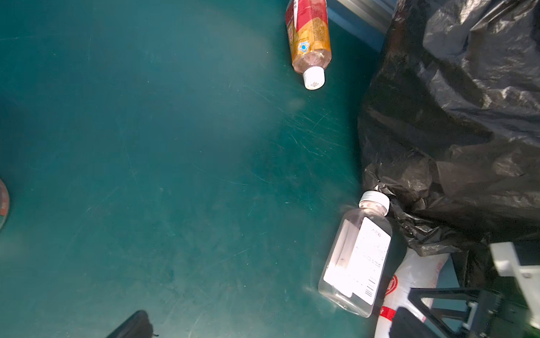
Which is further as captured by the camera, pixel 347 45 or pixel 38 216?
pixel 347 45

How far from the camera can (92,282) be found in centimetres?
22.5

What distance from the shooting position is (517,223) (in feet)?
0.805

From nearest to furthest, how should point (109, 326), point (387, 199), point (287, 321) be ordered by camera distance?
point (109, 326) < point (287, 321) < point (387, 199)

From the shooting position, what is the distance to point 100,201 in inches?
9.58

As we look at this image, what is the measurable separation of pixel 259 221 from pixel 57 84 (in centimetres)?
26.1

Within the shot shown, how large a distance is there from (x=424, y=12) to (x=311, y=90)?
18.6 cm

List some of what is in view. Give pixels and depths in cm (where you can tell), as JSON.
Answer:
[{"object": "red-capped bottle", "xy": [413, 276], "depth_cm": 32.3}, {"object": "clear bottle", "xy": [356, 261]}]

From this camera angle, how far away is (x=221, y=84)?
1.086 feet

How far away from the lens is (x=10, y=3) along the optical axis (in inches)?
10.16

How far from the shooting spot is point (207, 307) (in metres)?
0.257

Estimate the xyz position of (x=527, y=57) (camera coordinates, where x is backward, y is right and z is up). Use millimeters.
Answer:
(-181, 192, 78)

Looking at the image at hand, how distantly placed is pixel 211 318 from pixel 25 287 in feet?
0.556

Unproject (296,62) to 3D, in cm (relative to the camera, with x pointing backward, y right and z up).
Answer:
(-36.3, 4.0, 14.7)

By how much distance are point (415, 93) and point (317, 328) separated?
0.281 meters

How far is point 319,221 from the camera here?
33.9cm

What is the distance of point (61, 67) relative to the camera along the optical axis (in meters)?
0.261

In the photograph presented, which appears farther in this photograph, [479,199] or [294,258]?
[294,258]
